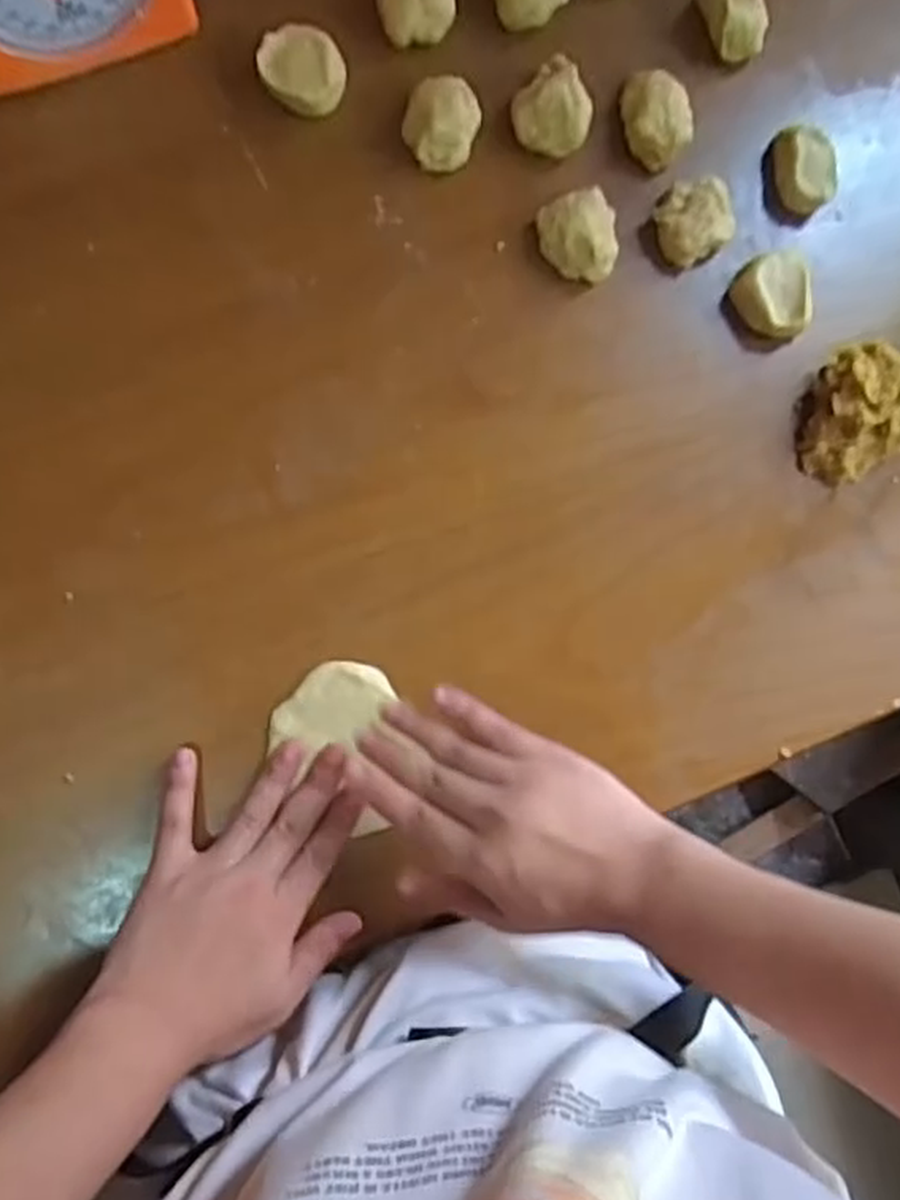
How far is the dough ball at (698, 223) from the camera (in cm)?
54.5
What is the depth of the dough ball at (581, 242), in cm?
53.3
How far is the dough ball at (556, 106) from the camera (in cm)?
52.7
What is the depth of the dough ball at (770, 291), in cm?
55.5
